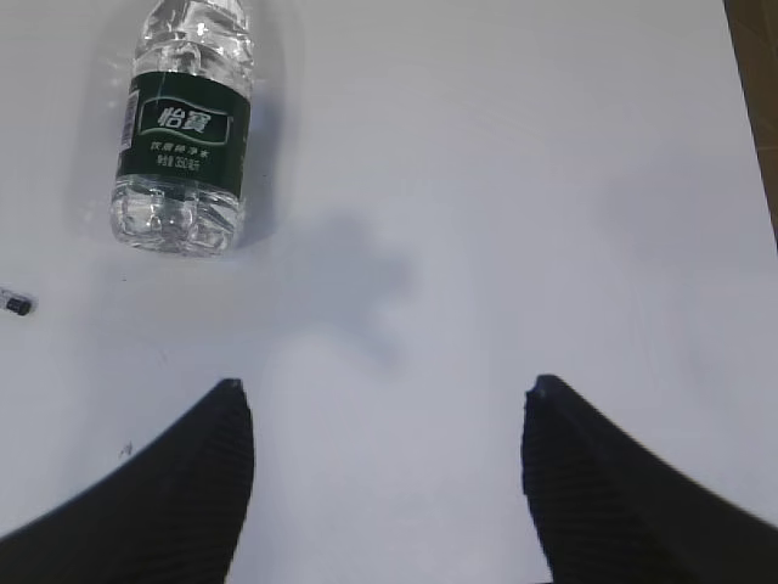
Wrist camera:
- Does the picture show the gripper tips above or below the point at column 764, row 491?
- In the picture, the gripper tips are above the point at column 764, row 491.
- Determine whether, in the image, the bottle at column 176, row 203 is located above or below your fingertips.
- In the image, the bottle at column 176, row 203 is above the fingertips.
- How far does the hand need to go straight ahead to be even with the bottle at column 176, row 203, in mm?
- The bottle: 183 mm.
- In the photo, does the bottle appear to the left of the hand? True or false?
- true
